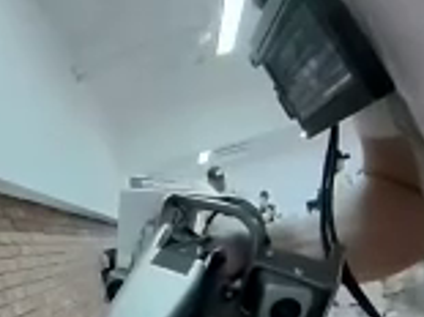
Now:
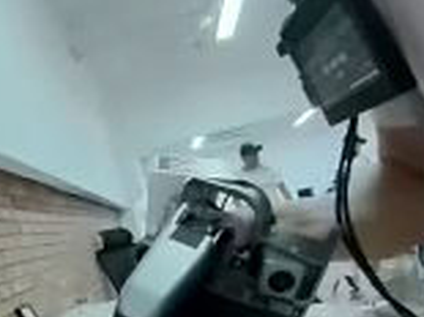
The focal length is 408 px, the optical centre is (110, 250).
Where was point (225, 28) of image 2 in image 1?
[225, 43]
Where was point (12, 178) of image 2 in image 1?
[10, 201]
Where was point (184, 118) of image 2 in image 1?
[189, 135]
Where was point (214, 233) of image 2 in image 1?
moved
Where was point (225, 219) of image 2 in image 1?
moved
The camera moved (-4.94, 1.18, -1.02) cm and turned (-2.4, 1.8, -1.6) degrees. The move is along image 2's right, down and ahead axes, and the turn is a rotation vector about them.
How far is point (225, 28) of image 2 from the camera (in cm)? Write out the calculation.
Match in image 1: (225, 43)
Lens distortion: too large to triangulate
Depth by eye ≈ 359.0 cm
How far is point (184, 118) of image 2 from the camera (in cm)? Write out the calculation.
Match in image 1: (189, 135)
Lens distortion: small
With the camera's turn undone = (189, 135) rotated by (2.4, -1.8, 1.6) degrees = (180, 119)
Shift in x = 180 - 184 = -4 px, too small to triangulate
Depth by eye ≈ 417.2 cm
